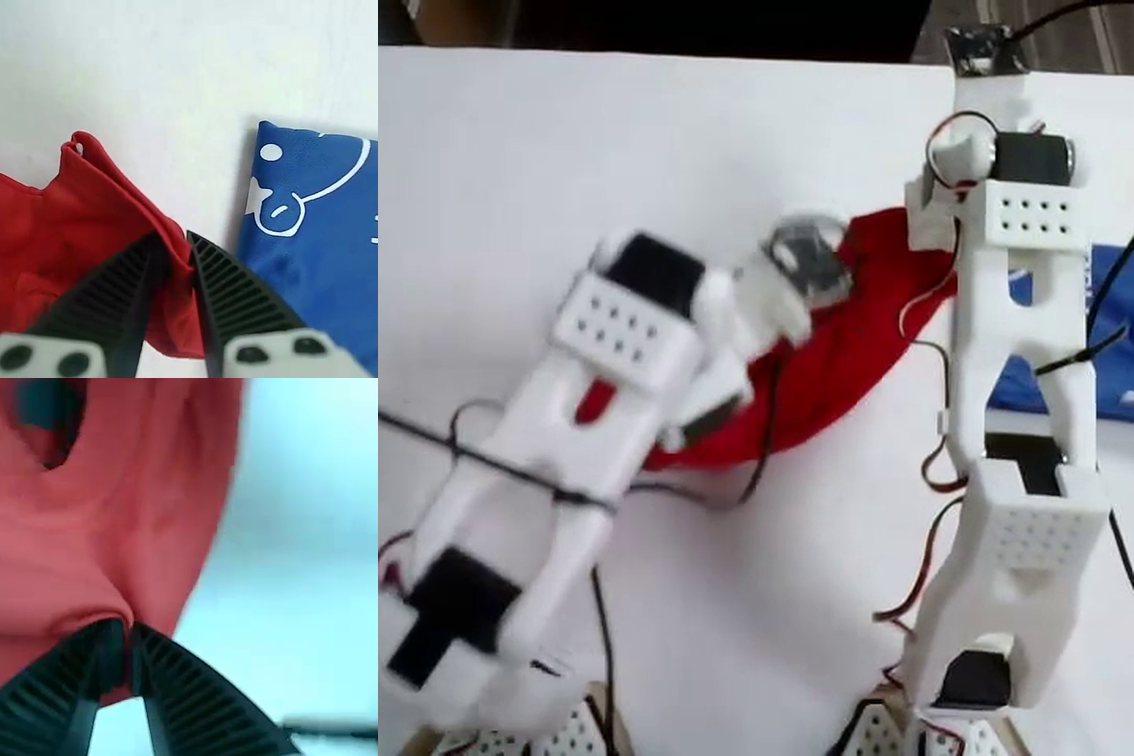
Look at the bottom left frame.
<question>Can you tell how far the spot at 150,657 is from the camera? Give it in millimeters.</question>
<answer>about 114 millimeters</answer>
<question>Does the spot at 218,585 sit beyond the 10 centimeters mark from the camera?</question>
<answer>yep</answer>
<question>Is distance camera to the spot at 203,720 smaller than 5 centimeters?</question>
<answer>nope</answer>
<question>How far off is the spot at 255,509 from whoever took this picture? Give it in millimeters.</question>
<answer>about 216 millimeters</answer>
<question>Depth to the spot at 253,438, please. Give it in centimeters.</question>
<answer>about 20.3 centimeters</answer>
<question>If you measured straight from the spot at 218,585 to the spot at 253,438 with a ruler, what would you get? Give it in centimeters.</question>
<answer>about 7.1 centimeters</answer>
